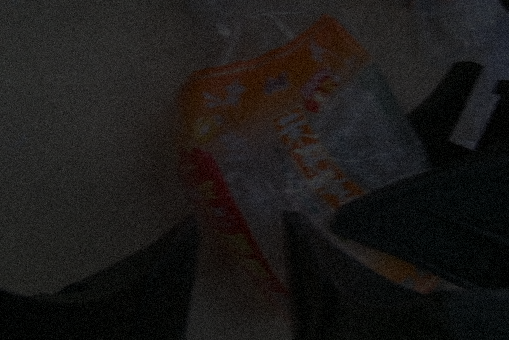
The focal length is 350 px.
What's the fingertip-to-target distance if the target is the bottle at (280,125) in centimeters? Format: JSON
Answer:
{"result_cm": 4.2}
